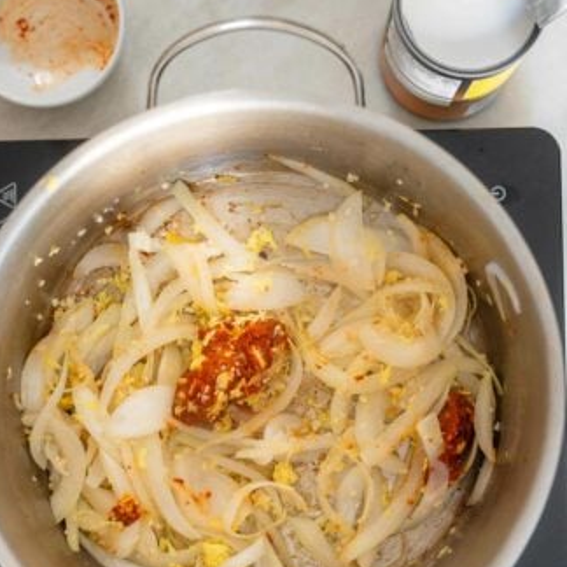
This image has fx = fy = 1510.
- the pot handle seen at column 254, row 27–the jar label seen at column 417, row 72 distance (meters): 0.078
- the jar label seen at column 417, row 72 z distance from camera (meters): 0.697
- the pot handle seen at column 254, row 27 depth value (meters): 0.684
